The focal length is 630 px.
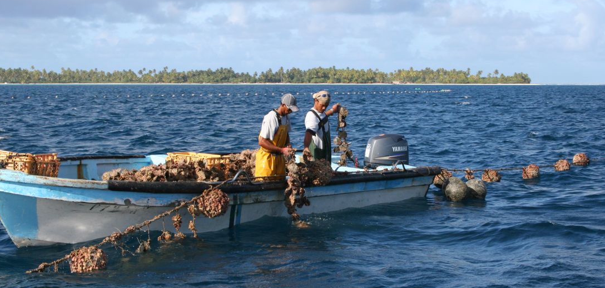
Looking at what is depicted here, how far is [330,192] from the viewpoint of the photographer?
1088cm

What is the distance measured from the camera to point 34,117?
37382mm

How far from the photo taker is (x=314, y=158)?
11115 mm

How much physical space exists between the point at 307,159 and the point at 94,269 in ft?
11.9

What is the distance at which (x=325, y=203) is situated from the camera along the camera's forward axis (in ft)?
36.0

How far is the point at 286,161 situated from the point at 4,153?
4.37m

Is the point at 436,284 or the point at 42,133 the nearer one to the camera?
the point at 436,284

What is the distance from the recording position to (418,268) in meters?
8.42

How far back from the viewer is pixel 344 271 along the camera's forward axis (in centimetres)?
823

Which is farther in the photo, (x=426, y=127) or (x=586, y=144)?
(x=426, y=127)

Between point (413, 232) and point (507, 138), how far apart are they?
678 inches

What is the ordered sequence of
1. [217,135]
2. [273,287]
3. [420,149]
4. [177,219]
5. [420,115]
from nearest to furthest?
[273,287] → [177,219] → [420,149] → [217,135] → [420,115]

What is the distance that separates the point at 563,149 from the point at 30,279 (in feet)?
63.1

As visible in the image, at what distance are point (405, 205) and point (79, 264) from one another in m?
6.44

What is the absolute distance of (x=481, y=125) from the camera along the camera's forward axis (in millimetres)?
33234

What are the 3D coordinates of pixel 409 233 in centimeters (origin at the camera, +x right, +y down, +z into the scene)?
(176, 147, 1034)

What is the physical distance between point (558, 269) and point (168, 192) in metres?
5.46

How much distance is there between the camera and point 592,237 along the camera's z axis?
1003cm

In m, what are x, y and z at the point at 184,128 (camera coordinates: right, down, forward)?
(-5.59, -0.75, 29.84)

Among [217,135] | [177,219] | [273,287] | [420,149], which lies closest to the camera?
[273,287]

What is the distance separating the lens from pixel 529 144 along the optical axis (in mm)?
23883

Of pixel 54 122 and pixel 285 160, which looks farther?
pixel 54 122

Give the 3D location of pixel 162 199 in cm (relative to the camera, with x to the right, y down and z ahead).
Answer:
(-202, 81, 911)
